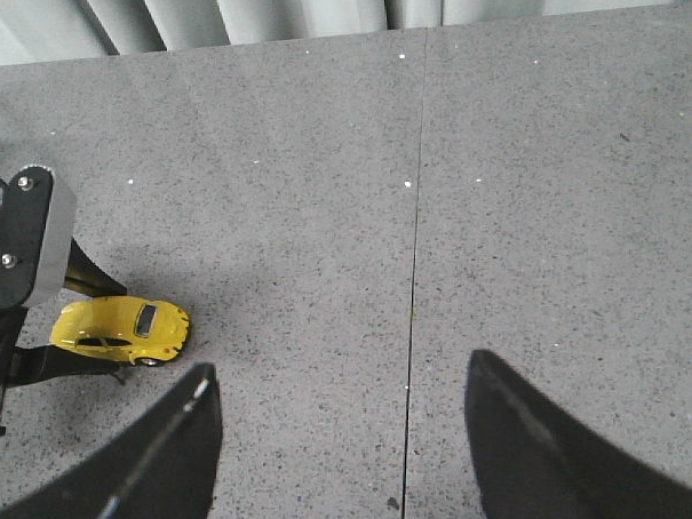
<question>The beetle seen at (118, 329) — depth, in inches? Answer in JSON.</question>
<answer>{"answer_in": 15.5}</answer>
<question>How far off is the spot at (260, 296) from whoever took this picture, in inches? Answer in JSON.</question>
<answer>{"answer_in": 17.1}</answer>
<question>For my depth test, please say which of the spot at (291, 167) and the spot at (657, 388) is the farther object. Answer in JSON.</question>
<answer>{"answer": "spot at (291, 167)"}</answer>
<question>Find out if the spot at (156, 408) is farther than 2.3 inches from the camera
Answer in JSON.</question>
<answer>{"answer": true}</answer>
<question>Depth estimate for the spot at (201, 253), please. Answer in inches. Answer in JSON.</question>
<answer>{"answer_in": 18.5}</answer>
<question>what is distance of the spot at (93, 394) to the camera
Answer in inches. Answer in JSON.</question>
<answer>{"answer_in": 16.1}</answer>
